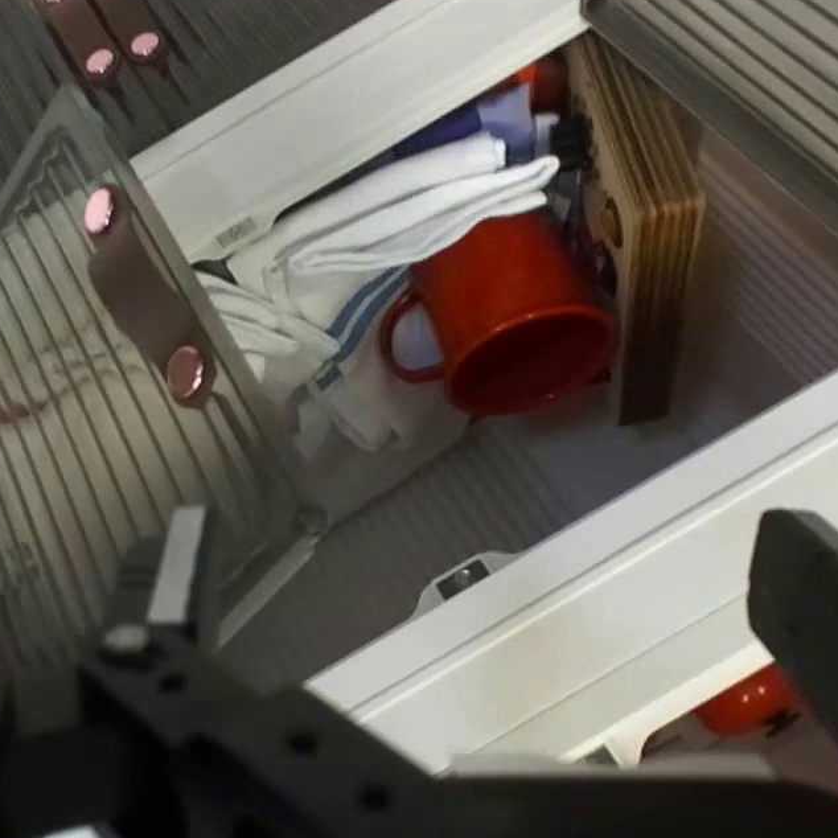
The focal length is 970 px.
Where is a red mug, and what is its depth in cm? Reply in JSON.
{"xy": [504, 292], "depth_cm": 48.2}
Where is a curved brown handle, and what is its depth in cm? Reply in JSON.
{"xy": [398, 308], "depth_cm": 51.8}
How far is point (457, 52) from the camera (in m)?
0.448
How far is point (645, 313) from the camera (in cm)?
48.0
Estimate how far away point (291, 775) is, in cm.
8.7
